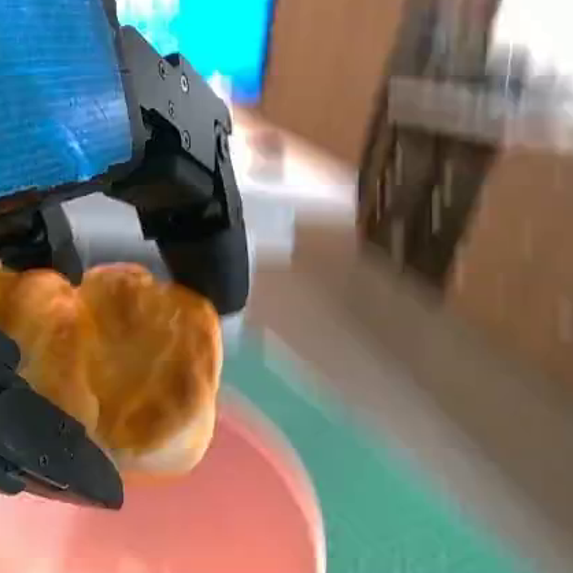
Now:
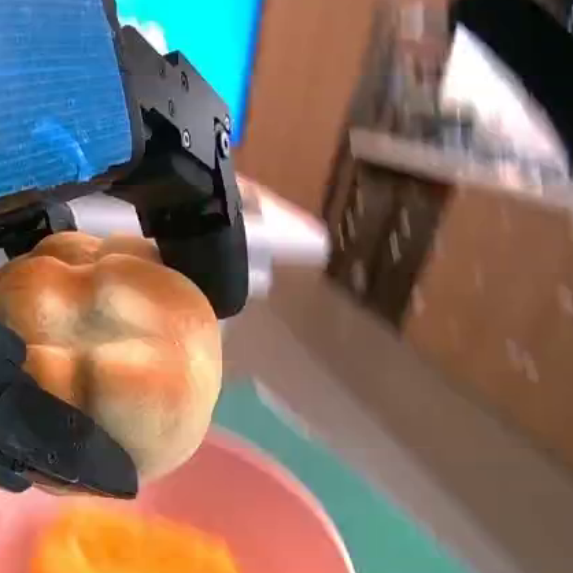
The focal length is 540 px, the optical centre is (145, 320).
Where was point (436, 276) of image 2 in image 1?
[480, 243]
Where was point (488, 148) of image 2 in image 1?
[540, 103]
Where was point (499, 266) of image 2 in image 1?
[550, 231]
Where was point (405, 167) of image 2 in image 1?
[447, 129]
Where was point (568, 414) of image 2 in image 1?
out of view
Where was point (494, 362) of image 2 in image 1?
[542, 334]
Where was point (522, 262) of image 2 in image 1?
out of view
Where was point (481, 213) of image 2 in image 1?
[531, 174]
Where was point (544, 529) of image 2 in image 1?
out of view
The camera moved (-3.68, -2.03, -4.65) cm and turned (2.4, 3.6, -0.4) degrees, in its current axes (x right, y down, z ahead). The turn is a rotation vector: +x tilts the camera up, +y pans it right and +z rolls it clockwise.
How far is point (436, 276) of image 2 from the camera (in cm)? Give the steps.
Match in image 1: (480, 243)
Lens distortion: small
With the camera's turn undone = (480, 243) rotated by (-2.4, -3.6, 0.4) degrees = (434, 270)
Disparity in y = 270 - 276 = -6 px, too small to triangulate
Estimated depth ≈ 265.0 cm
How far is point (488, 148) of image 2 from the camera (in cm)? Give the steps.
Match in image 1: (540, 103)
Lens distortion: too large to triangulate
Estimated depth ≈ 250.7 cm
